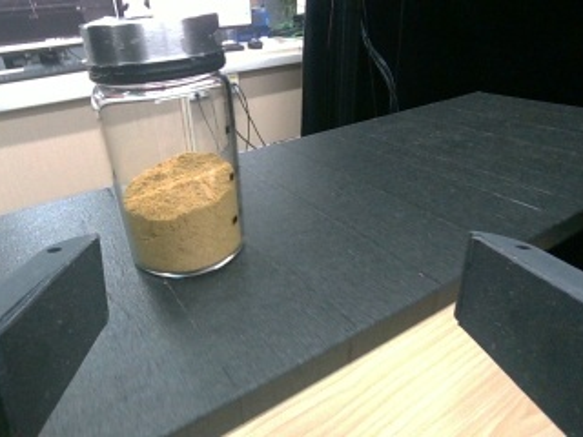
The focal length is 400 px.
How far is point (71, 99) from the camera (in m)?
1.438
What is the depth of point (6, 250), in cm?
24.0
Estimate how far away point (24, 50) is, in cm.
158.7
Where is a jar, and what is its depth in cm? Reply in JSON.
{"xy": [163, 104], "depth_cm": 16.1}
